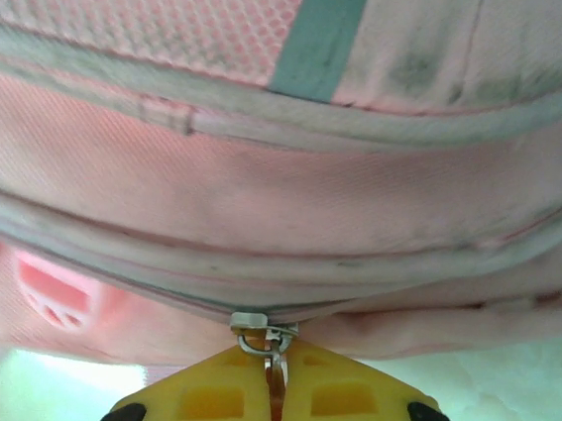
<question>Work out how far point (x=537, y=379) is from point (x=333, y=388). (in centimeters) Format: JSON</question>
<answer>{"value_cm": 12.1}</answer>
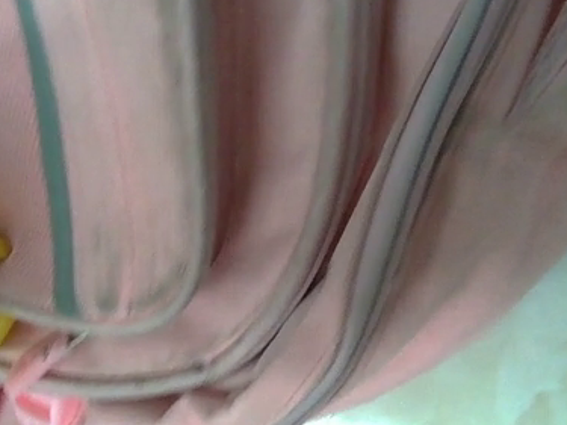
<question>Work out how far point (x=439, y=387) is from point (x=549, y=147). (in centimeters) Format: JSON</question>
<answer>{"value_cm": 7.8}</answer>
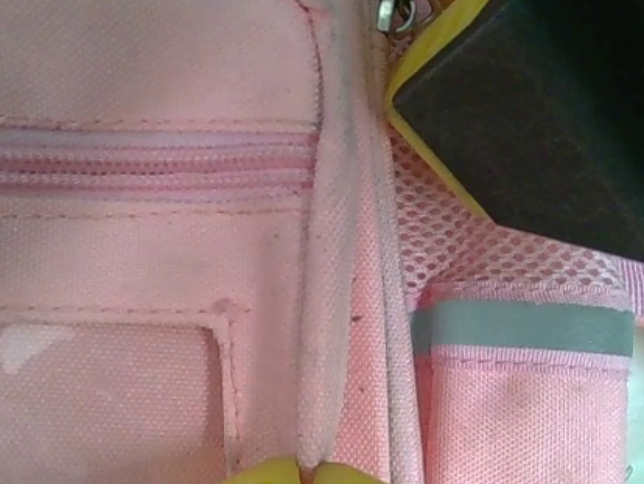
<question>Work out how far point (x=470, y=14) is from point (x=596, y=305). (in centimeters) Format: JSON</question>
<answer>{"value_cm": 6.3}</answer>
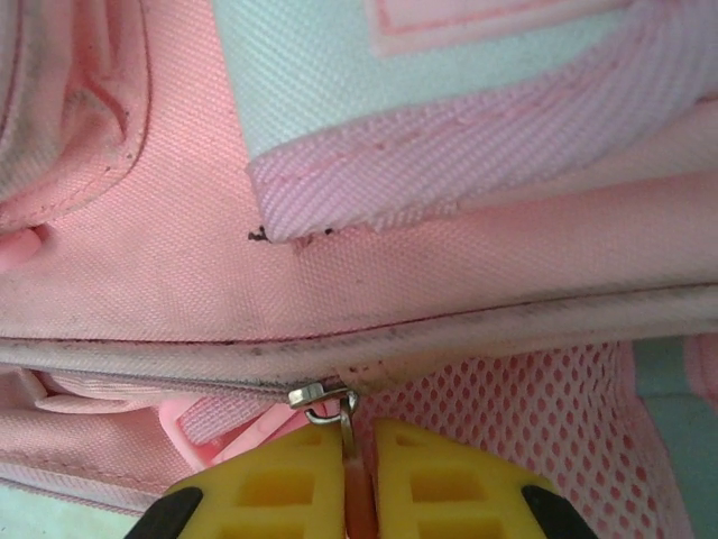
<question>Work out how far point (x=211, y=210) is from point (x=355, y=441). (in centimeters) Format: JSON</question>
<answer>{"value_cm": 5.1}</answer>
